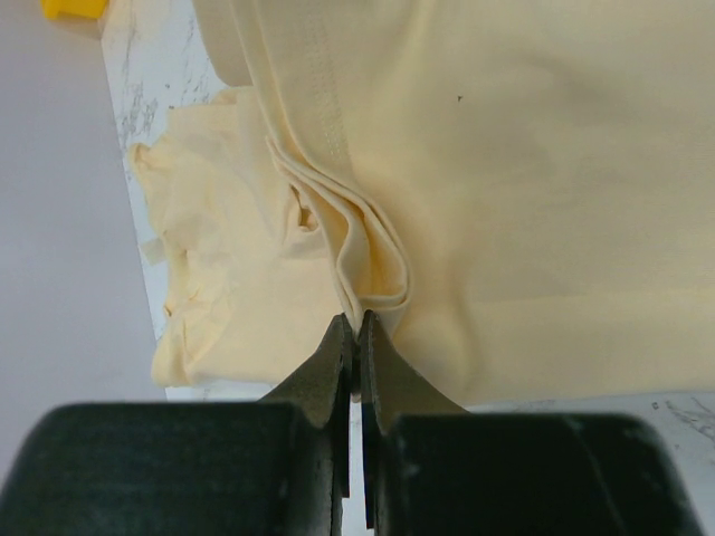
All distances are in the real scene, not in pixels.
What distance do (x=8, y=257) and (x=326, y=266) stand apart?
1.289 ft

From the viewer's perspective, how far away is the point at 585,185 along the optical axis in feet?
0.552

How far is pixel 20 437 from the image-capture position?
43.9cm

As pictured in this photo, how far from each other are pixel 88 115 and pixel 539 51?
0.586 meters

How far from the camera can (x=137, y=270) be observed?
55.6 cm

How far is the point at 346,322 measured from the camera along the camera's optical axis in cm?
13.6

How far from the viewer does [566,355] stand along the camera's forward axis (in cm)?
17.6

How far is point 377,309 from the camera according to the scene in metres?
0.151

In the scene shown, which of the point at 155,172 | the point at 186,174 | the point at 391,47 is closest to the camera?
the point at 391,47

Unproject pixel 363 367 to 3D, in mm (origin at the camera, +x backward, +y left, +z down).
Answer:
(-100, 0, 22)

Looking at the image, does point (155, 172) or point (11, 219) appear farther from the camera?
point (11, 219)

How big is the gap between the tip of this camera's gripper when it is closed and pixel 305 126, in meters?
0.078

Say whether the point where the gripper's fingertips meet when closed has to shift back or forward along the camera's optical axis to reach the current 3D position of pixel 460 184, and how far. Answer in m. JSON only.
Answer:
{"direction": "forward", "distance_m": 0.037}

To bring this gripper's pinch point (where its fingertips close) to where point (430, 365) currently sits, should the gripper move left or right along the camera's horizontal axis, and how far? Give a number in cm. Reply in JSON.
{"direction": "right", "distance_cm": 3.0}

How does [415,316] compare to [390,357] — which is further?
[415,316]

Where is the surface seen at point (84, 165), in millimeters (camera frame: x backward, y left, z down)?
(-540, 348, -129)

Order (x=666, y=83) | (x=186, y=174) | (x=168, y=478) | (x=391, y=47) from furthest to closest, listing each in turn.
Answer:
(x=186, y=174) > (x=391, y=47) > (x=666, y=83) > (x=168, y=478)

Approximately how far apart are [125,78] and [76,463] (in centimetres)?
62.6

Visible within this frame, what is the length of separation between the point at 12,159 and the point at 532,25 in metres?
0.564

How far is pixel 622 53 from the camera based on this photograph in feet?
0.498

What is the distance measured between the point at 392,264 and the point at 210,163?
0.891 feet

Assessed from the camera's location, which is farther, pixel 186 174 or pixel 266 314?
pixel 186 174

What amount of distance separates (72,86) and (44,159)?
11.0 cm

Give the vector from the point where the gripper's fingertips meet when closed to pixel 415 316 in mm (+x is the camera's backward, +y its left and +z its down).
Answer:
(-36, -23, 1)

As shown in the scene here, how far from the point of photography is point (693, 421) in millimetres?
166

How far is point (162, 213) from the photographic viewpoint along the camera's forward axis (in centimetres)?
42.3

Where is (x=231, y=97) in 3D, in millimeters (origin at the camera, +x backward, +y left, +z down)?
(-354, 108, -140)
